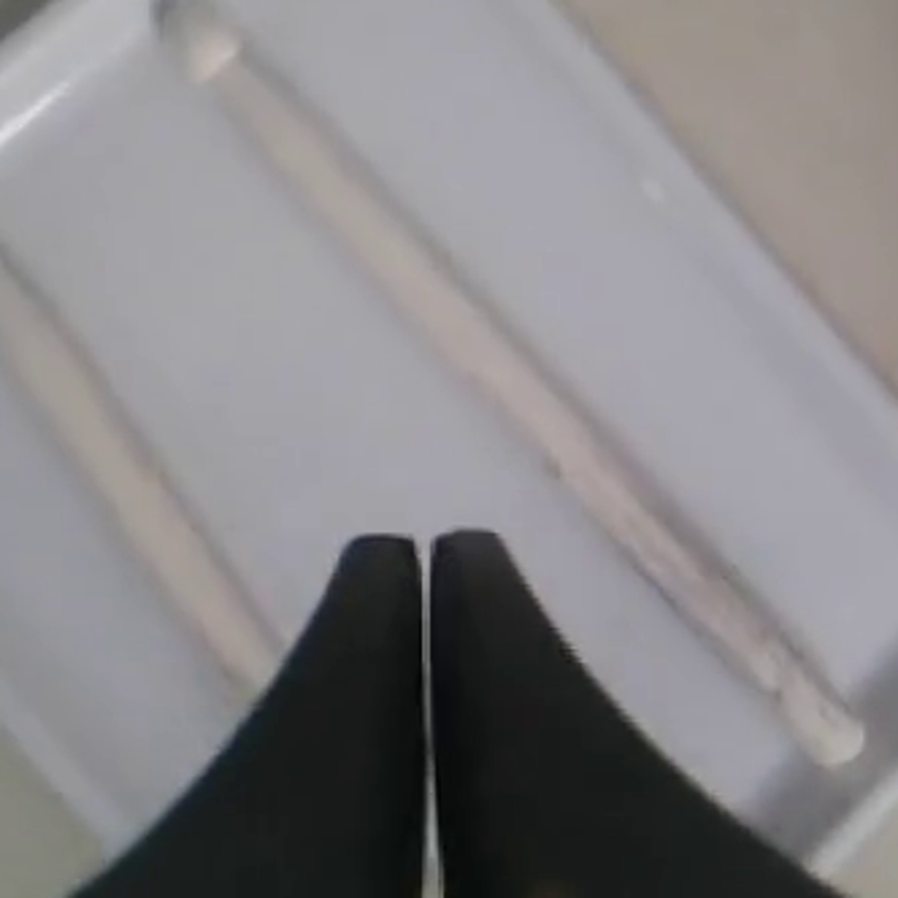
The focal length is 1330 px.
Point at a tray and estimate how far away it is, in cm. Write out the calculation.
Position in the image: (304, 371)
Opposite edges: (28, 756), (705, 183)
Size in pixels = √((705 - 28)² + (756 - 183)²) = 887 px
True size ≈ 20.5 cm
Depth = focal length · true size / size in pixels = 1330 · 20.5 / 887 = 30.7 cm
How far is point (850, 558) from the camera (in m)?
0.321
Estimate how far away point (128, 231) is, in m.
0.311
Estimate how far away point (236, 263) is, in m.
0.313
